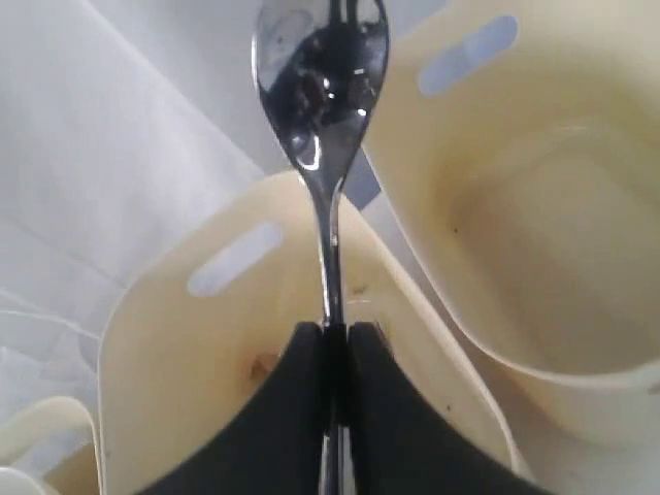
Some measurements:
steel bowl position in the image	No steel bowl in view
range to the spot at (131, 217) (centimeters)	45.0
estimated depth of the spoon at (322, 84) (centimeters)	10.5
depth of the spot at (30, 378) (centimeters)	47.6
